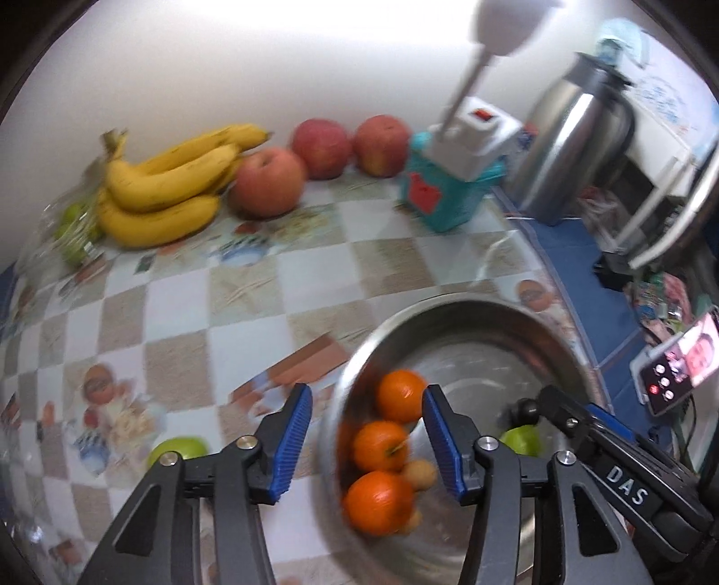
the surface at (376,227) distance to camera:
26.8 cm
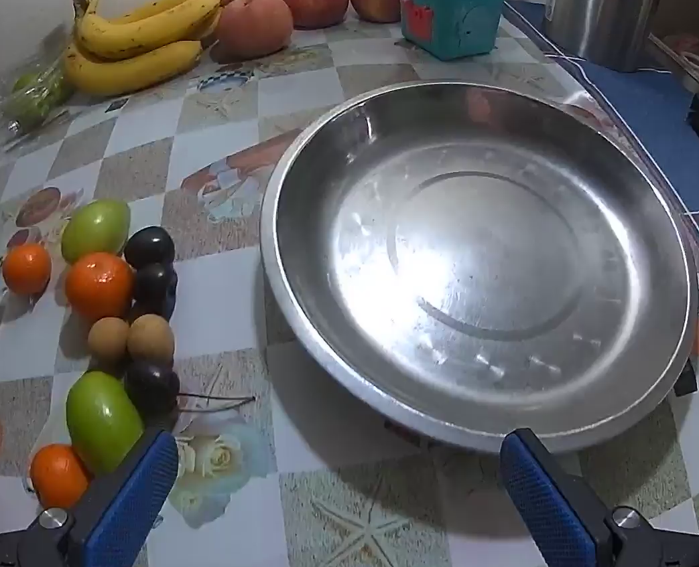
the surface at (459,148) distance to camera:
25.9 cm
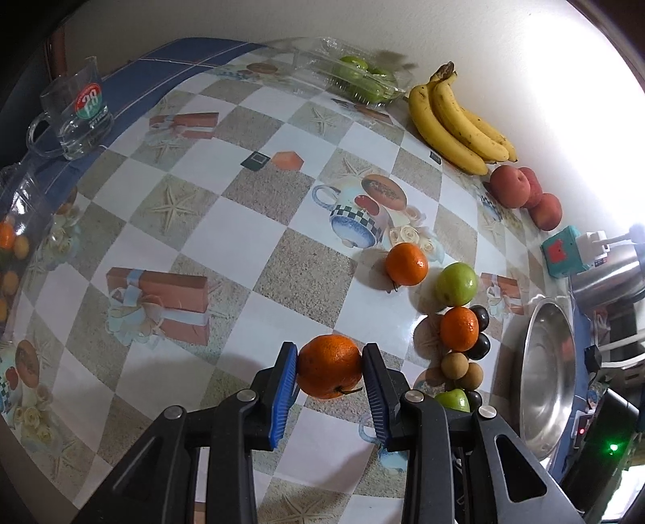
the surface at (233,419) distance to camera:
6.3 cm
